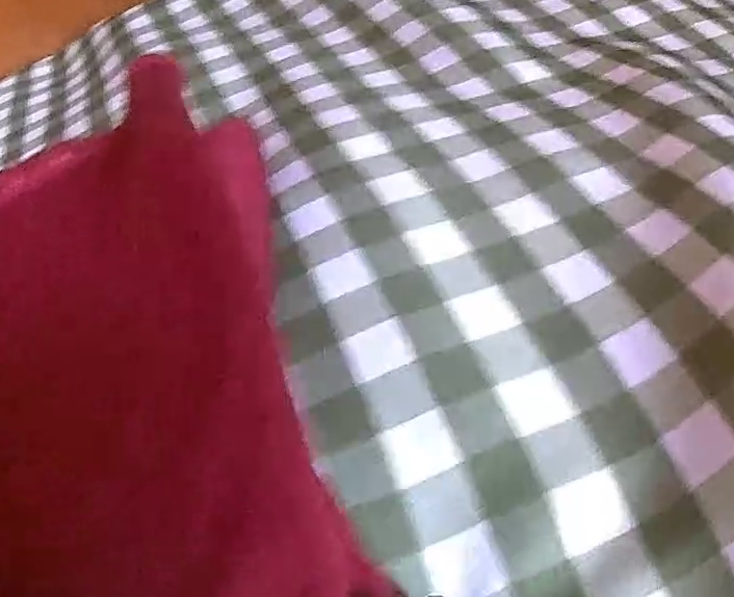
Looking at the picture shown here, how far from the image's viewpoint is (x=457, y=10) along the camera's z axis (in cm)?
29.3

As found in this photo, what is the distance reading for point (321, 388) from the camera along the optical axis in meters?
0.150

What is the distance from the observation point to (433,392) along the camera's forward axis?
0.468 feet

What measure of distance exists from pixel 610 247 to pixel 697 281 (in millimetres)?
27

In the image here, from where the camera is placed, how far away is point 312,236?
0.189 metres

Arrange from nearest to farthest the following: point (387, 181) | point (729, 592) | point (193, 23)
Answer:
point (729, 592) → point (387, 181) → point (193, 23)

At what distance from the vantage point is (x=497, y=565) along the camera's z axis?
11.2cm

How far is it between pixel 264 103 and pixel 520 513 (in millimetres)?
208

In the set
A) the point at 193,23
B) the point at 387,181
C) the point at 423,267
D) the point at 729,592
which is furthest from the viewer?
the point at 193,23

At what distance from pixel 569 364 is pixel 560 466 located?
26 millimetres

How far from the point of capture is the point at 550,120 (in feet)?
0.717

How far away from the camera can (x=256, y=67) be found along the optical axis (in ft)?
0.981

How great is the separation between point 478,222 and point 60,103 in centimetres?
30.0

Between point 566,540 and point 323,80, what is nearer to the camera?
point 566,540

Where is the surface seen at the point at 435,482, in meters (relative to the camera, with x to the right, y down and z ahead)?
(0.015, 0.037, 0.127)

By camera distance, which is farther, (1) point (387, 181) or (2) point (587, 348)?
(1) point (387, 181)

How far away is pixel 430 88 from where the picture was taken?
255 millimetres

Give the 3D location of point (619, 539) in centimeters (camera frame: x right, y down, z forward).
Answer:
(5.1, 4.2, 11.0)

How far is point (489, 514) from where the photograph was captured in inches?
4.71

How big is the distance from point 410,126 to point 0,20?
14.83 inches

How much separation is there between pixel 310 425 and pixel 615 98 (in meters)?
0.173

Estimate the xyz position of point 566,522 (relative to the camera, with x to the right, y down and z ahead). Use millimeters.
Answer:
(41, 41, 115)

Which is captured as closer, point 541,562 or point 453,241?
point 541,562
